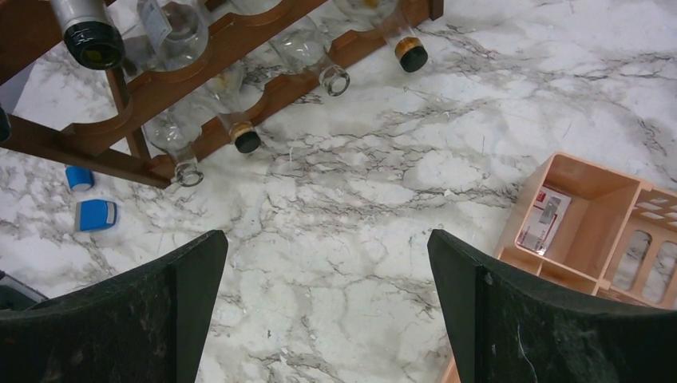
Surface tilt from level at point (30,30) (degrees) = 87
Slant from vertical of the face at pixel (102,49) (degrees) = 5
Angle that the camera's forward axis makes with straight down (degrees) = 19
